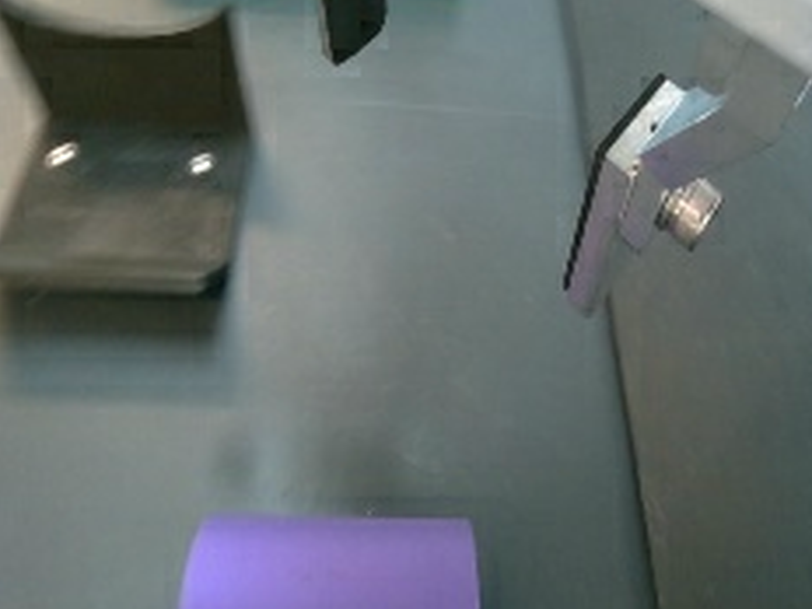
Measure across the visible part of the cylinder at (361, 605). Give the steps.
Actual span ≈ 9.9 cm
Endpoints: (180, 605), (477, 605)
Span in the image = 477 − 180 = 297 px
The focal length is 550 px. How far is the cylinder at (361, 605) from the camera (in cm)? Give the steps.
Depth = focal length × actual span / span in the image = 550 × 9.9 / 297 = 18.3 cm
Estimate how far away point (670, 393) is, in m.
0.254
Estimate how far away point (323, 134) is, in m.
0.336
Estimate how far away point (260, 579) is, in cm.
18.3
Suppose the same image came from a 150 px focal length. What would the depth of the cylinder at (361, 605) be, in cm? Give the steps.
Depth = focal length × actual span / span in the image = 150 × 9.9 / 297 = 5.0 cm
